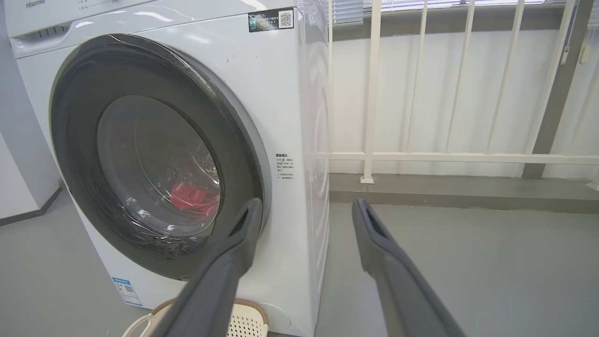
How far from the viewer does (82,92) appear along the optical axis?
395 millimetres

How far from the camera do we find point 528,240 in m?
0.895

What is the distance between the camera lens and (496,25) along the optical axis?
987 millimetres

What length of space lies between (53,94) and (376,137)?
1299mm

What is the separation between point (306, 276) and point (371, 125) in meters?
1.001

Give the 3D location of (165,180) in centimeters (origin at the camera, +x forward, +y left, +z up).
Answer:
(59.0, 34.2, 1.4)

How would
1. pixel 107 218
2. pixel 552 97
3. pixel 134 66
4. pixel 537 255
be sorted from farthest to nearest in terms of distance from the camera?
pixel 552 97 → pixel 537 255 → pixel 107 218 → pixel 134 66

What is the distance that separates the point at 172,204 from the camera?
0.592 m

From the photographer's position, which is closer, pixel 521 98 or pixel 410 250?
pixel 410 250

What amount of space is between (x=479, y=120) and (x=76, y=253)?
2.082 meters

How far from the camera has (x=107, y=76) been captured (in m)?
0.369

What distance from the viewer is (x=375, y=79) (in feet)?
3.814

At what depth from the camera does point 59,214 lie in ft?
4.631

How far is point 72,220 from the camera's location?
1.330 metres

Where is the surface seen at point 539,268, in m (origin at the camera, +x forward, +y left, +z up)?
(0.757, -0.844, -0.289)

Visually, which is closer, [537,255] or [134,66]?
[134,66]

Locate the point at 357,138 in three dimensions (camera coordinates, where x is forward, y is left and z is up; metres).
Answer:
(1.342, -0.348, 0.278)

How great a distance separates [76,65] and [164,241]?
368 mm

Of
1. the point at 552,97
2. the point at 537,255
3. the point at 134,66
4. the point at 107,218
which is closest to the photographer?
the point at 134,66

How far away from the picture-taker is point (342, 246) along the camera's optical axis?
0.948 meters

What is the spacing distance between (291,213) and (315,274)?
0.208 m

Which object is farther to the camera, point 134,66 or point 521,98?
point 521,98

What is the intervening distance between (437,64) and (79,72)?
137.6 cm
